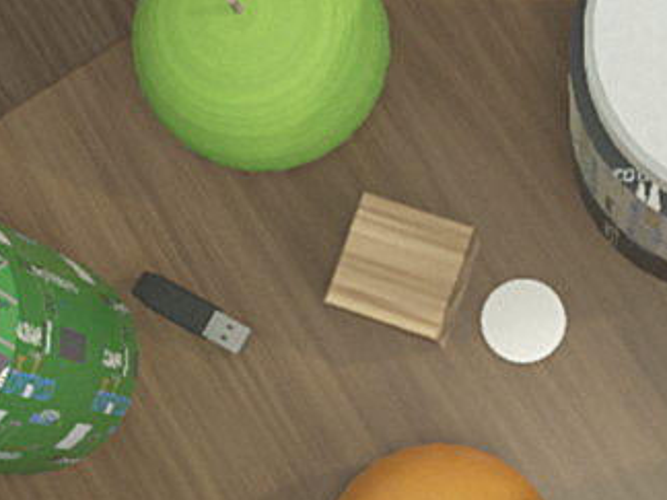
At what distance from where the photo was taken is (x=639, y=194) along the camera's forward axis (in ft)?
1.286

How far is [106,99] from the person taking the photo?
1.722ft

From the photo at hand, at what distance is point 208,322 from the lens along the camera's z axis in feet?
1.641

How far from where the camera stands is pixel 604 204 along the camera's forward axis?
1.459ft

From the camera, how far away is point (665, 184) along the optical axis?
0.377 meters

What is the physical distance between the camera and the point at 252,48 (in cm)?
45.3

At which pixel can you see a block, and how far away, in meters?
(404,270), 0.472 meters

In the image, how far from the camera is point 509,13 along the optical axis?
51.1 cm

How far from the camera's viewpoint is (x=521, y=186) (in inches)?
19.82
